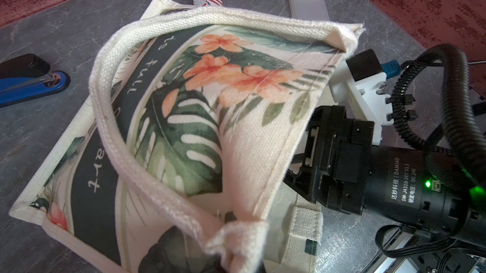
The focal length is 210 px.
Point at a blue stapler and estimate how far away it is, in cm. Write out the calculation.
Location: (20, 81)
Endpoints: (2, 62), (13, 103)
Span in pixels = √((13 - 2)² + (103 - 62)²) = 42 px
True span ≈ 6.5 cm
Distance from the camera = focal length · true span / span in pixels = 210 · 6.5 / 42 = 32.5 cm
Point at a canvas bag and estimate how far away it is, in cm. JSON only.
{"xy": [254, 104], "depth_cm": 10.9}
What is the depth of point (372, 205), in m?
0.157
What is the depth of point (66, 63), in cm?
39.0
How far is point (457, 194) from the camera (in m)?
0.133
